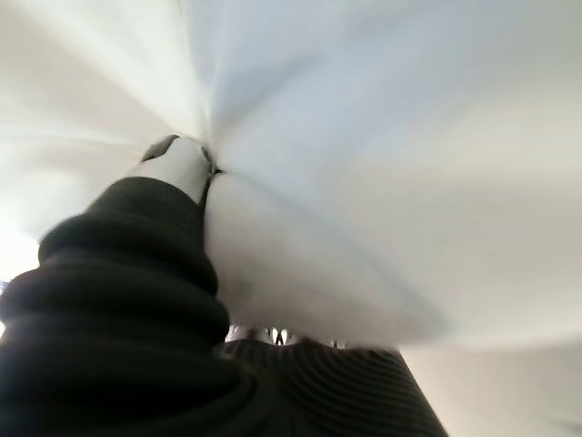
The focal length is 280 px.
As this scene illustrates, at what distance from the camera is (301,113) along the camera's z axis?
0.116 metres

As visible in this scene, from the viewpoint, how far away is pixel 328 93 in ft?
0.377

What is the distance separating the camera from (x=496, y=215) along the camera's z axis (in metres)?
0.122

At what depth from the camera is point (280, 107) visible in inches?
4.61

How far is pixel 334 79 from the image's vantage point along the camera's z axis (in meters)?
0.115

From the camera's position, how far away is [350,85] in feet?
0.375

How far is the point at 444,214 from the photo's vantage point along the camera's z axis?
0.122m

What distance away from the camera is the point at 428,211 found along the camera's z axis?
12.1 centimetres

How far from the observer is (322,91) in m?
0.115
